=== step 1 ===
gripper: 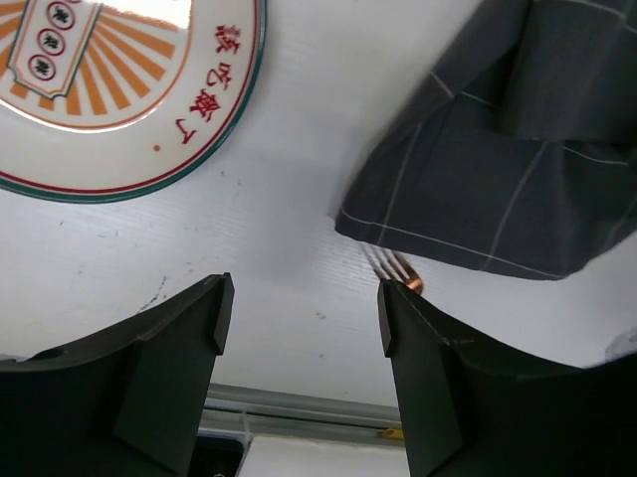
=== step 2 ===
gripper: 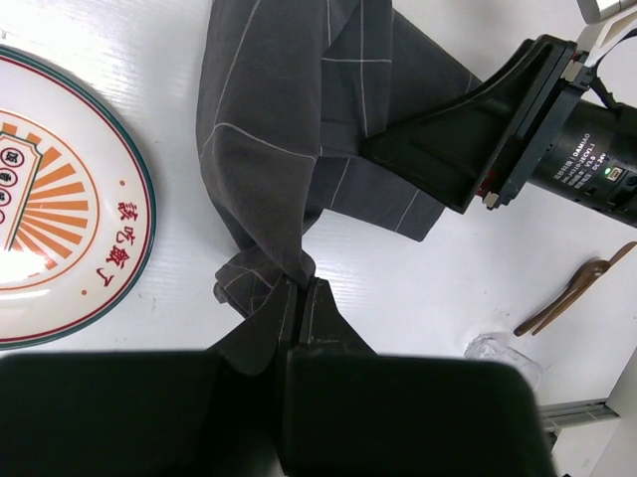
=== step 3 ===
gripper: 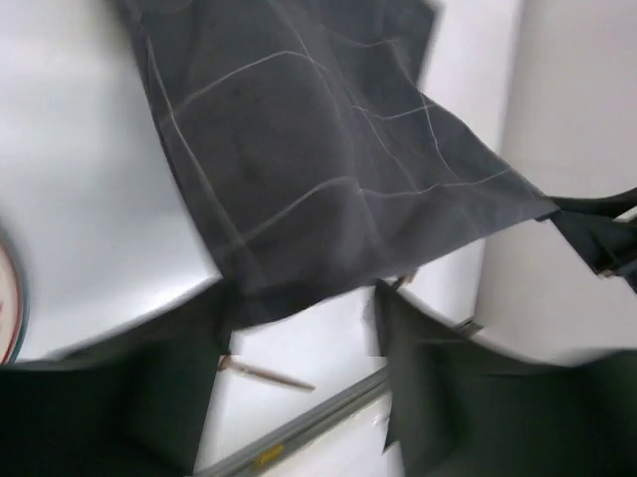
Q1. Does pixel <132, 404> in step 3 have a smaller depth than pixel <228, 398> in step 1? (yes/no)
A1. yes

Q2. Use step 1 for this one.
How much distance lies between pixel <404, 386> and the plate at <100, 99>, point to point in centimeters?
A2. 21

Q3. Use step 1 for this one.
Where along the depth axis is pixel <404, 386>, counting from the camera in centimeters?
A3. 11

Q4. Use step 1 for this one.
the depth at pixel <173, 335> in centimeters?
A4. 10

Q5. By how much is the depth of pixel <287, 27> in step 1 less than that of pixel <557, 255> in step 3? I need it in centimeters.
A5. 59

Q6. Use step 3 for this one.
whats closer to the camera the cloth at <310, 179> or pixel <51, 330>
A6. cloth at <310, 179>

